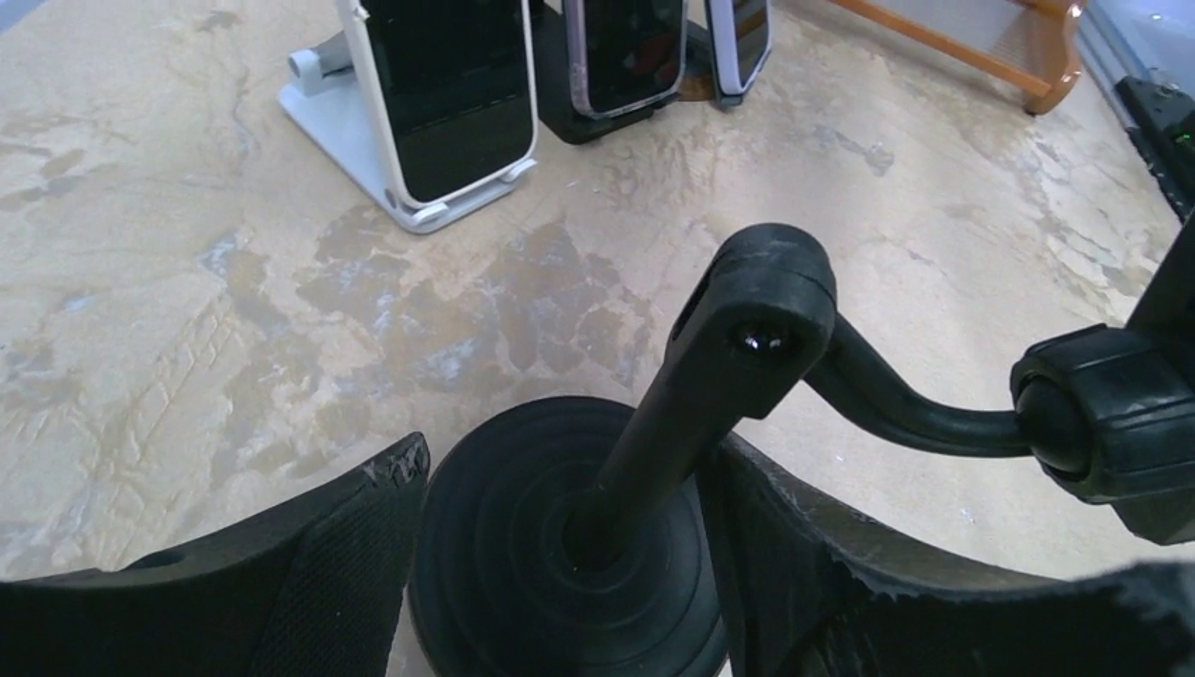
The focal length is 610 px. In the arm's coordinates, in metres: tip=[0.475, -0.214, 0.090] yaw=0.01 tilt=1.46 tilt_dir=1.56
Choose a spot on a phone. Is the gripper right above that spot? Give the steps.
Phone: pixel (441, 50)
Where the gripper would land: (548, 523)
Gap right in the picture ~ -0.056 m
Gap up in the picture ~ 0.151 m
Picture right, in the arm's axes = (cos(yaw), sin(yaw)) = (cos(0.01), sin(0.01)) = (1.000, 0.010)
Picture up, in the arm's axes = (-sin(yaw), cos(yaw)) = (-0.010, 1.000)
Move = gap right * picture right + gap up * picture up = -0.056 * (1.000, 0.010) + 0.151 * (-0.010, 1.000) = (-0.058, 0.150) m
Goal = tip + move = (0.475, -0.214) + (-0.058, 0.150) = (0.417, -0.064) m
Distance to move = sqrt((-0.058)**2 + 0.150**2) = 0.161 m
Lined up (within 0.02 m)? 0.161 >= 0.02, so no
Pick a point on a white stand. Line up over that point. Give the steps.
White stand: pixel (322, 102)
Where the gripper would land: (548, 523)
Gap right in the picture ~ -0.120 m
Gap up in the picture ~ 0.193 m
Picture right, in the arm's axes = (cos(yaw), sin(yaw)) = (cos(0.01), sin(0.01)) = (1.000, 0.010)
Picture up, in the arm's axes = (-sin(yaw), cos(yaw)) = (-0.010, 1.000)
Move = gap right * picture right + gap up * picture up = -0.120 * (1.000, 0.010) + 0.193 * (-0.010, 1.000) = (-0.122, 0.192) m
Goal = tip + move = (0.475, -0.214) + (-0.122, 0.192) = (0.353, -0.022) m
Distance to move = sqrt((-0.122)**2 + 0.192**2) = 0.227 m
Already lined up (within 0.02 m)? 0.227 >= 0.02, so no
